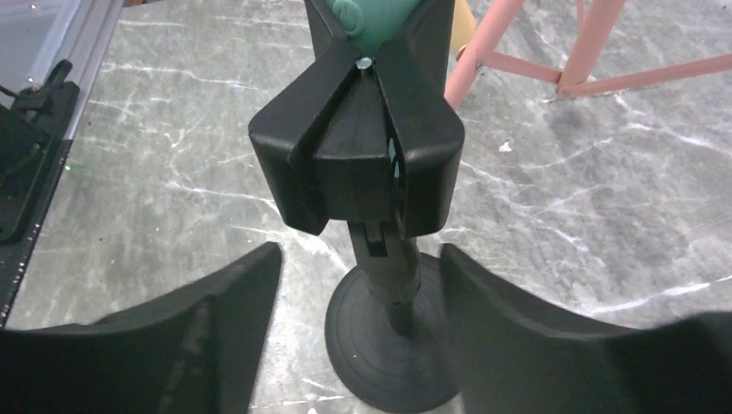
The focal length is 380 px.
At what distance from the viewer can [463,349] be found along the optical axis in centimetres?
10.0

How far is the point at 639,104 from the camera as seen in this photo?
0.334 meters

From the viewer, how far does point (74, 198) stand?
1.177ft

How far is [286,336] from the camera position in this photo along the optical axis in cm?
27.3

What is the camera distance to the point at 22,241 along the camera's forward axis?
1.117 ft

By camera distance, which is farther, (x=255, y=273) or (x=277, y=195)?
(x=255, y=273)

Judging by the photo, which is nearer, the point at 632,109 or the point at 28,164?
the point at 632,109

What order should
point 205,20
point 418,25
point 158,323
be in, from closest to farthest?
point 158,323, point 418,25, point 205,20

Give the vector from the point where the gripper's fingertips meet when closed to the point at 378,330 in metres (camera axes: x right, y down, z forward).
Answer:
(0.010, 0.067, 0.107)

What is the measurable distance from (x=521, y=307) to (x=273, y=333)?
23.2 centimetres

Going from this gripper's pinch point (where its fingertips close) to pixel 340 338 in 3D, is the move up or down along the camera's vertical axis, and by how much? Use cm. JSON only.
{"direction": "down", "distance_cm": 7.4}

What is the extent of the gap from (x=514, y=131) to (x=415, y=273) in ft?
0.794

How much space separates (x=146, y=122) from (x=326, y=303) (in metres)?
0.286

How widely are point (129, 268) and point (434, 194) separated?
0.333m

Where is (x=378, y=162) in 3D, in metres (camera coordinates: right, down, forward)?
(0.001, -0.008, 0.068)

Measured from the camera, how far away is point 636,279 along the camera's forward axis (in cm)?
26.4

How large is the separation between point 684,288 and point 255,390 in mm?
292

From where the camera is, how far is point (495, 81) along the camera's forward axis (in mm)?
367

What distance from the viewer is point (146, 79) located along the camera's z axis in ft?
1.414

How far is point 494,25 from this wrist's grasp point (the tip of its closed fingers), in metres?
0.133

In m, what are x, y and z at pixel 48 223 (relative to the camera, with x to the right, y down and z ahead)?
(-0.305, 0.017, 0.349)

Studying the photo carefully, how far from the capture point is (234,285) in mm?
97

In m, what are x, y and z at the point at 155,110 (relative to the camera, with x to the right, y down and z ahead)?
(-0.236, -0.103, 0.403)

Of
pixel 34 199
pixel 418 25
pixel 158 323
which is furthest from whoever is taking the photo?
pixel 34 199

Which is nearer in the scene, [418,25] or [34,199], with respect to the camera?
[418,25]

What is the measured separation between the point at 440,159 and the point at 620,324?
25.9 cm

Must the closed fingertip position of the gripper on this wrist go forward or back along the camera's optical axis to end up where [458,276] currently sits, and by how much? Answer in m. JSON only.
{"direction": "back", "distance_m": 0.044}
